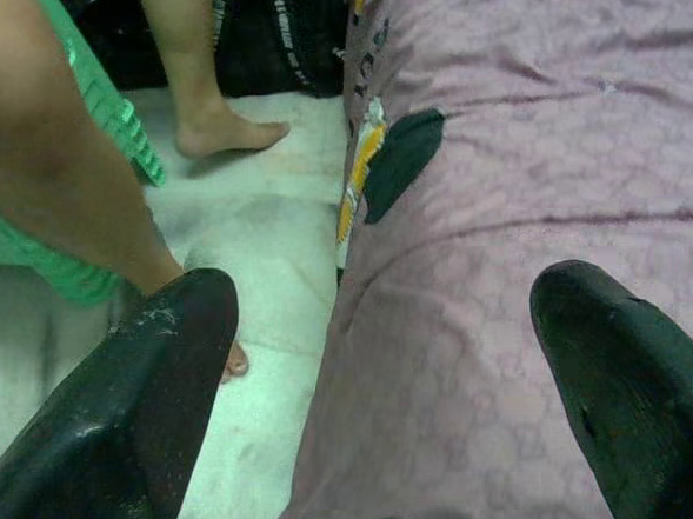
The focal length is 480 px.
camera range to the spot at pixel [646, 401] - 6.3cm
the spot at pixel [270, 347] distance from viewpoint - 72.6cm
proximity winner the floor seen at [271, 230] vs the spot at pixel [562, 243] - the spot at pixel [562, 243]
straight-line distance the spot at pixel [562, 243] to the floor seen at [271, 230] - 63.2cm
